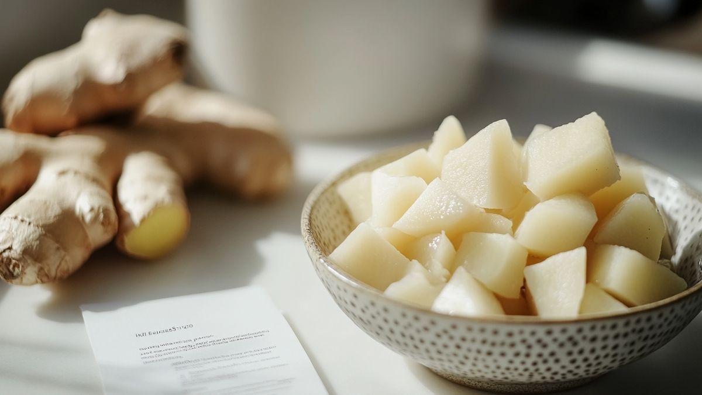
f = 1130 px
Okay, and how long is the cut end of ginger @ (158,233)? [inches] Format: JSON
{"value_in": 0.9}
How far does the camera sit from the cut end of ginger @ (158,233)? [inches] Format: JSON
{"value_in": 14.2}
